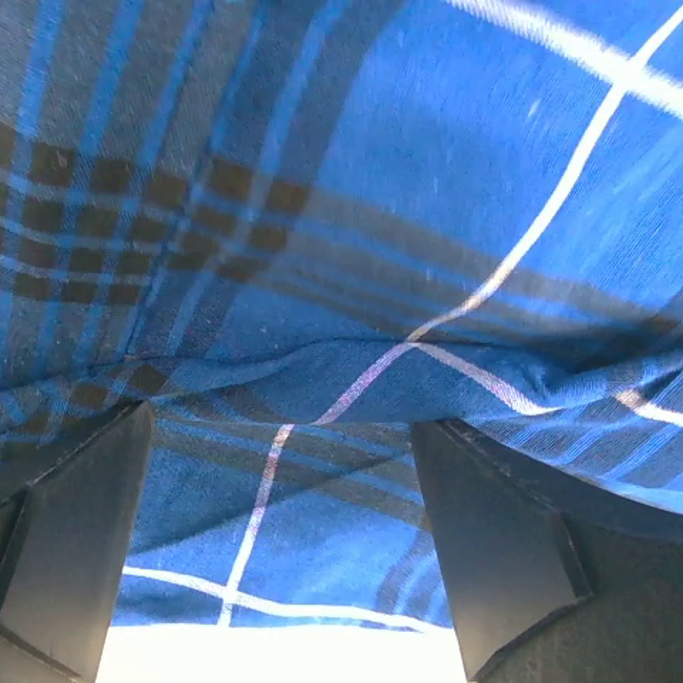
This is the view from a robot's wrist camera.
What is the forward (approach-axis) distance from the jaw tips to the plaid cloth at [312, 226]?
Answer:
I'd say 1.2 cm.
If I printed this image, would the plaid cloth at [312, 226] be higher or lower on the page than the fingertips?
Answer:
In the image, the plaid cloth at [312, 226] appears higher than the fingertips.
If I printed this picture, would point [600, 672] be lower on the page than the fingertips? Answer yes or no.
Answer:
Yes.
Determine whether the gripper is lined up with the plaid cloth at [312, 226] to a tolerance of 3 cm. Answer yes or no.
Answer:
no
